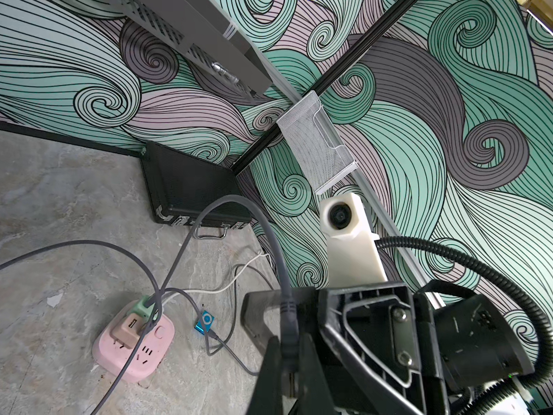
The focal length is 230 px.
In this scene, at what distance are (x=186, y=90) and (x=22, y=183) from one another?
1.194ft

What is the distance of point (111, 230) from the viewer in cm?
48.8

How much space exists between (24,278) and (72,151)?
10.61 inches

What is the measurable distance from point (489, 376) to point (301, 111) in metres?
0.728

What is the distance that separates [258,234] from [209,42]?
2.068 ft

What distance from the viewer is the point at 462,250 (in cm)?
60.3

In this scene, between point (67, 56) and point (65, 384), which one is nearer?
point (65, 384)

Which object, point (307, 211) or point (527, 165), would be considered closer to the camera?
point (527, 165)

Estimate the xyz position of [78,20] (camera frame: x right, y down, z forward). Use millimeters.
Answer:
(-328, -290, 412)

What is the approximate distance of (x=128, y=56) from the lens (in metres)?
0.487

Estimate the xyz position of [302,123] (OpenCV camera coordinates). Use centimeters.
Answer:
(8.6, -25.2, 75.3)

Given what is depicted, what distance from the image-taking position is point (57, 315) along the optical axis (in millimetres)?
361

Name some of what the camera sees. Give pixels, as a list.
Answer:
- grey cable [278,258]

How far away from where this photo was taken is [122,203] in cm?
53.7

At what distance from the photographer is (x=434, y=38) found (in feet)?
2.096

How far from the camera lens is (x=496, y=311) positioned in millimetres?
163

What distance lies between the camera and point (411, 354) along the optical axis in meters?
0.117

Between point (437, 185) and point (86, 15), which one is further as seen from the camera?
point (437, 185)
